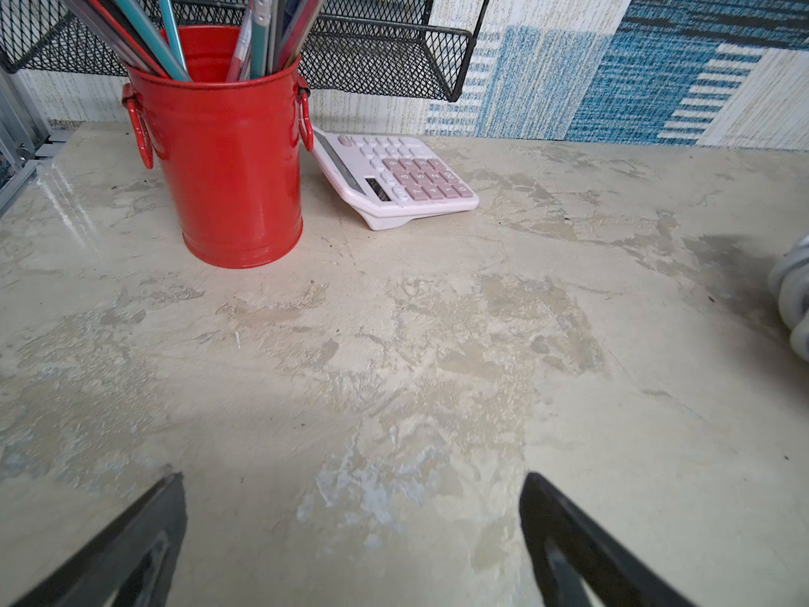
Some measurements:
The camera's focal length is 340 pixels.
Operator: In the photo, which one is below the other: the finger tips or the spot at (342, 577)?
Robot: the spot at (342, 577)
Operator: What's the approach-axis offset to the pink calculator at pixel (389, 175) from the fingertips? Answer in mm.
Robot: 238 millimeters
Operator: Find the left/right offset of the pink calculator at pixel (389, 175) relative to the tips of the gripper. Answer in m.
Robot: 0.029 meters to the right
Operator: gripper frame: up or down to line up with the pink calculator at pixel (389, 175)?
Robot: up
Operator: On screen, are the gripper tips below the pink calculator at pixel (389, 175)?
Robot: yes
